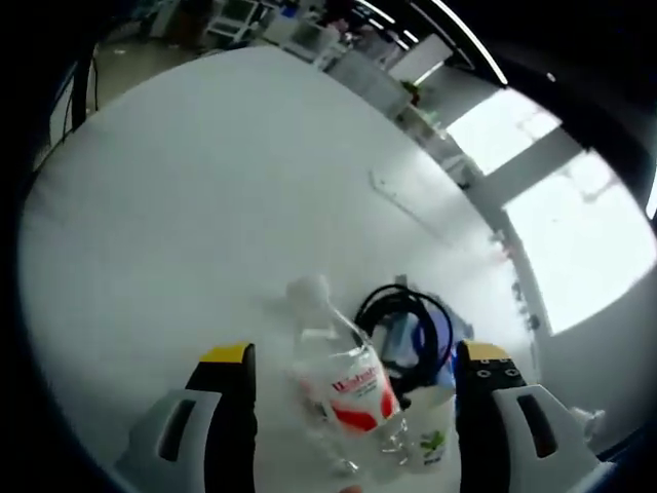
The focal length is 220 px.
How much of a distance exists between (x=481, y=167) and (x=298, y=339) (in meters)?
3.593

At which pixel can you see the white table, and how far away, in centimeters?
(205, 185), 16.7 centimeters

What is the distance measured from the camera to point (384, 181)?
0.414 meters

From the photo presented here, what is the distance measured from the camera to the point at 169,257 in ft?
0.403

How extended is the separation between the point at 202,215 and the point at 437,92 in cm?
601.8

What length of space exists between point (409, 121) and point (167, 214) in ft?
12.942

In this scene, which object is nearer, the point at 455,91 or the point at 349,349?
the point at 349,349

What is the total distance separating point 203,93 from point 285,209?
247 millimetres

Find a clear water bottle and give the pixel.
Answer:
[349, 395]

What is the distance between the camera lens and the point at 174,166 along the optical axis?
0.148 metres

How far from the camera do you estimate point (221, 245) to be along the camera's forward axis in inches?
6.18

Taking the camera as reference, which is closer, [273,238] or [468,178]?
[273,238]

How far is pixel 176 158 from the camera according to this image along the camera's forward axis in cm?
15.2

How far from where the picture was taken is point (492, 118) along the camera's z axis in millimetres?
2741

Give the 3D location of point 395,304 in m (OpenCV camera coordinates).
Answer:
(0.046, 0.052, 0.212)

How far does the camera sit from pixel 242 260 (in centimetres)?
16.5

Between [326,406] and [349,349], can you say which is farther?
[349,349]

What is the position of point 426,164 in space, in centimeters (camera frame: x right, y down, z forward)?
(30.0, -34.4, 77.3)

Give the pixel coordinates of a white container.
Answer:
(431, 437)

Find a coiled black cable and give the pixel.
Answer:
[401,308]

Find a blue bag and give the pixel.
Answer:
[440,321]

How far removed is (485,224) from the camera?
1.147m
